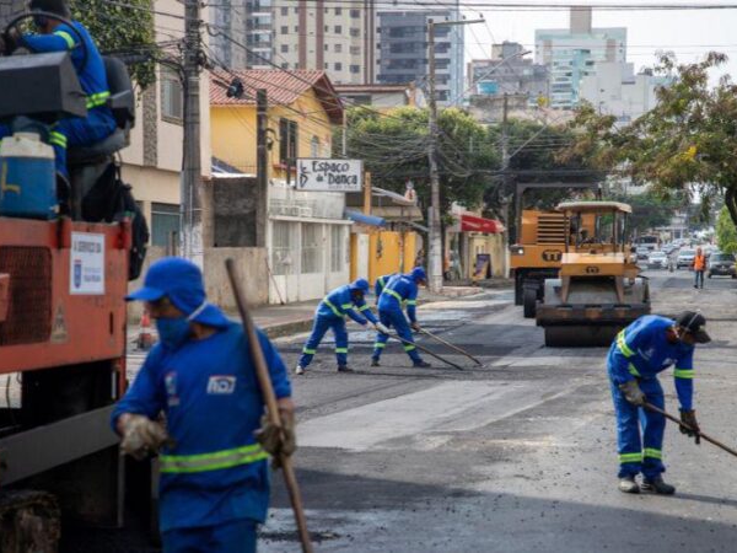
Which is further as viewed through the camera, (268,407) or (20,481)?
(20,481)

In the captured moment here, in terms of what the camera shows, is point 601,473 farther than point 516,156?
No

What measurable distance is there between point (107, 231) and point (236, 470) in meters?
2.38

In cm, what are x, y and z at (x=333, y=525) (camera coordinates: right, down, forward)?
(-22, 159, 861)

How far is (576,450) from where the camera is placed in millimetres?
11720

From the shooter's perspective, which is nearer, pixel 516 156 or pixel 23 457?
pixel 23 457

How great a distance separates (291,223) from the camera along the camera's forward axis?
135 ft

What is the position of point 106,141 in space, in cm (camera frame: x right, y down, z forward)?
(-144, -74, 741)

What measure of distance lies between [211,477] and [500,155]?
6459cm

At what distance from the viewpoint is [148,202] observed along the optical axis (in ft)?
106

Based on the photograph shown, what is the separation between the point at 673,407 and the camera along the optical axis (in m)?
14.7

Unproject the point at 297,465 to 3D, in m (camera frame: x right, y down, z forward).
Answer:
(-0.58, 1.55, 11.03)

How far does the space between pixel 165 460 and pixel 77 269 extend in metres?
1.83

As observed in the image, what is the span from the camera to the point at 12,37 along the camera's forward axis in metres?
7.57

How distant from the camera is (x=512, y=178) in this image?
6704cm

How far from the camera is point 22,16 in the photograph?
7.15 meters

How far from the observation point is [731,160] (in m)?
35.0

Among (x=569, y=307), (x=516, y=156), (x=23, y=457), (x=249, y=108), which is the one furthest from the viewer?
(x=516, y=156)

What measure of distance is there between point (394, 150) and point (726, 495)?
52461 millimetres

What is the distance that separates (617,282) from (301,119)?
909 inches

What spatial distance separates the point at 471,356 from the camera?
2064cm

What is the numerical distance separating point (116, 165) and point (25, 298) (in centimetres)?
163

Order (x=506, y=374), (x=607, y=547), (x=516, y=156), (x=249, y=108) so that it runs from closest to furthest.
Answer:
(x=607, y=547) < (x=506, y=374) < (x=249, y=108) < (x=516, y=156)
